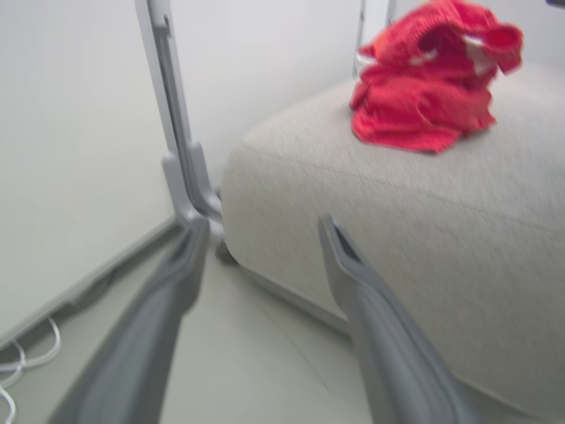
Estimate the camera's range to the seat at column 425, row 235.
The seat at column 425, row 235 is at a depth of 12.0 inches.
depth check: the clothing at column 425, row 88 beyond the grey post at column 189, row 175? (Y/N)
N.
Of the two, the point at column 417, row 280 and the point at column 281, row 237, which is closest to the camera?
Between the point at column 281, row 237 and the point at column 417, row 280, the nearer to the camera turns out to be the point at column 417, row 280.
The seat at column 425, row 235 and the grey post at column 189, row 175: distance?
distance from the seat at column 425, row 235 to the grey post at column 189, row 175 is roughly 22.4 inches
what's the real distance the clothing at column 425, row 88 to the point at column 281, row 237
The distance separating the clothing at column 425, row 88 and the point at column 281, row 237 is roughly 10.3 inches.
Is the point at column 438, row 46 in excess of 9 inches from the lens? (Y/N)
Y.
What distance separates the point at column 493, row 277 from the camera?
The distance from the camera to the point at column 493, row 277 is 11.0 inches.
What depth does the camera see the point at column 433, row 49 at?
The estimated depth of the point at column 433, row 49 from the camera is 12.6 inches.
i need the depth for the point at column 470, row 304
Along the camera's viewing axis, the point at column 470, row 304 is 11.9 inches out.
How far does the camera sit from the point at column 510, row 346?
Measured from the camera, the point at column 510, row 346 is 11.6 inches away.
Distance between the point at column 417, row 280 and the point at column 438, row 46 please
The 3D distance between the point at column 417, row 280 and the point at column 438, row 46 comes to 10.4 inches.
